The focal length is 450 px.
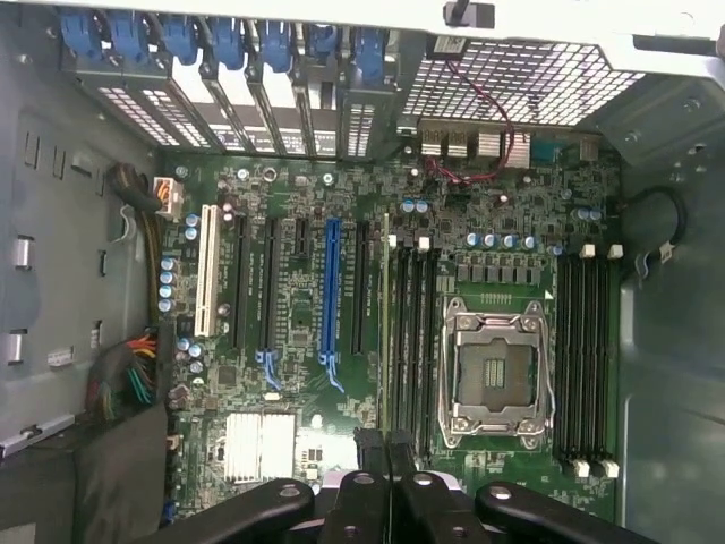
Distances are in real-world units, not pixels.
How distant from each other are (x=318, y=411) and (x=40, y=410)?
158 millimetres

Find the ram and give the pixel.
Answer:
(386, 329)

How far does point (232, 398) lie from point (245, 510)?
227 mm

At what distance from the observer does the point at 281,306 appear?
303 mm

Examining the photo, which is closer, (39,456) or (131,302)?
(39,456)

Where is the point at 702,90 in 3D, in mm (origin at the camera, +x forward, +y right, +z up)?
(196, 151, 83)

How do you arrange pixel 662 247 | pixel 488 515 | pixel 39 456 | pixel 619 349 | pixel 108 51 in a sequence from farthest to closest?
pixel 619 349
pixel 662 247
pixel 108 51
pixel 39 456
pixel 488 515

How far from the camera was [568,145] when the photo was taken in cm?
30.6

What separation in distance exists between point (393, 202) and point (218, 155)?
12.5 centimetres

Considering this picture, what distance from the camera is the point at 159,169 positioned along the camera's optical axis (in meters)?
0.301

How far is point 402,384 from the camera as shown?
0.303m

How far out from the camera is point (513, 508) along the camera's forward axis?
87 millimetres

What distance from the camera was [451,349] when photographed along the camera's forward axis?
306 mm

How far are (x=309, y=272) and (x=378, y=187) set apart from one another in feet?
0.249

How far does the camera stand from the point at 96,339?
0.781ft

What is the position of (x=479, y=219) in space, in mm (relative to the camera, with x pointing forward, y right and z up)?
(313, 83, 41)

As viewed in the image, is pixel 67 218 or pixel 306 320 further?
pixel 306 320

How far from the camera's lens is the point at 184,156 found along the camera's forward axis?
0.996 feet

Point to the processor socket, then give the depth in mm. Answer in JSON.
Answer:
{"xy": [496, 381], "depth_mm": 306}
